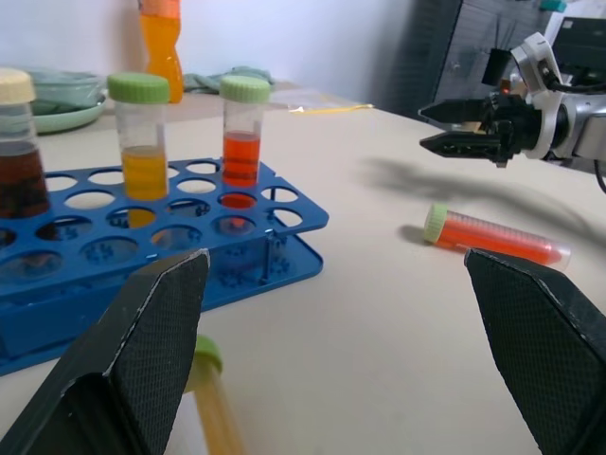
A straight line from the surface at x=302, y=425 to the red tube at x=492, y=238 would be 0.23 meters long.
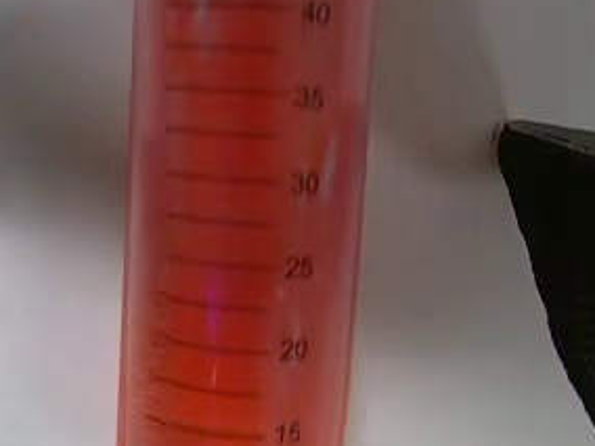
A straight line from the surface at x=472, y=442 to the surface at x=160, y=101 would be 0.06 meters long.
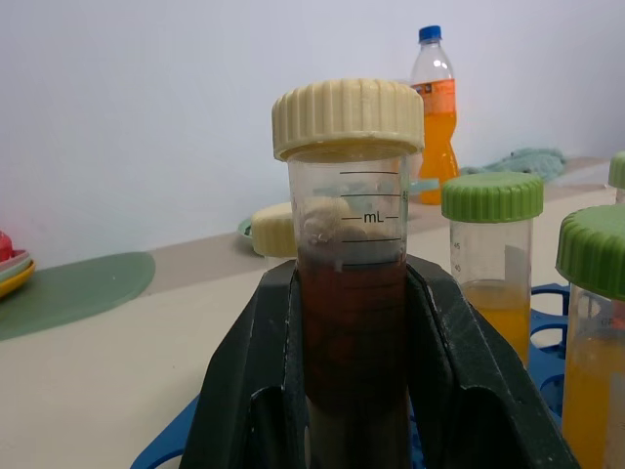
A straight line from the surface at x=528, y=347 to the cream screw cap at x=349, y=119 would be 0.13 meters long.
